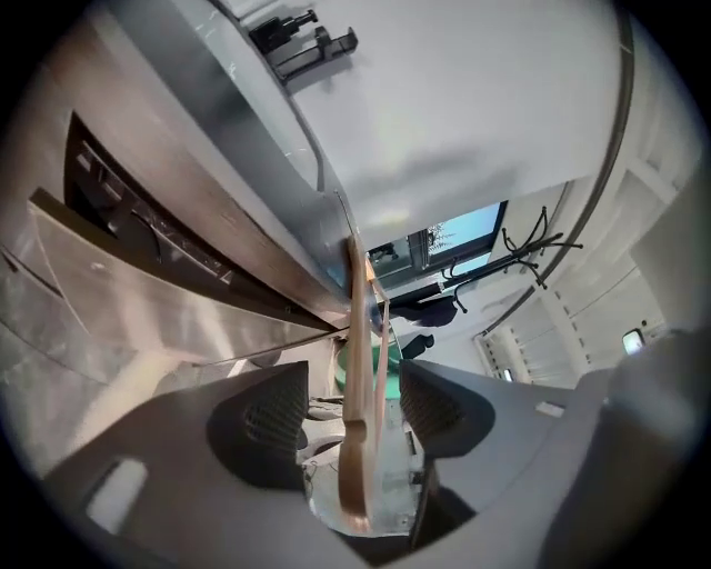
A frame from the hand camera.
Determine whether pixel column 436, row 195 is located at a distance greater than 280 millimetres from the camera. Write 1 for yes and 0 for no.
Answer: 1
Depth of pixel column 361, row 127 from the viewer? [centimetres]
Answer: 36.9 centimetres.
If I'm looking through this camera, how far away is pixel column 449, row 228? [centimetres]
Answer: 121.0 centimetres.
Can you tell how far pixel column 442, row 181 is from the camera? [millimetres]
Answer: 535 millimetres.
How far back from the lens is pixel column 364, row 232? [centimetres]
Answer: 69.3 centimetres.
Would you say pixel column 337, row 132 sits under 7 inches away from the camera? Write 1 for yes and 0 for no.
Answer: 0
